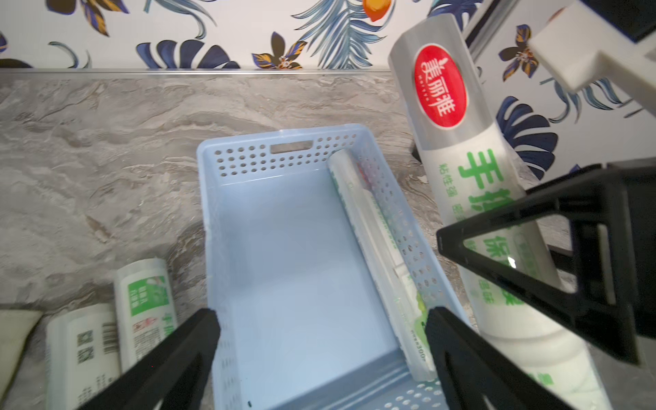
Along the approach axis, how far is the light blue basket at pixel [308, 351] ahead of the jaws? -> approx. 10.2 centimetres
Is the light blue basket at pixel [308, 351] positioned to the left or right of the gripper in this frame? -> left
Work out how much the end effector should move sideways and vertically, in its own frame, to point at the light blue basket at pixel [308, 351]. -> 1.8 centimetres left, 19.2 centimetres down
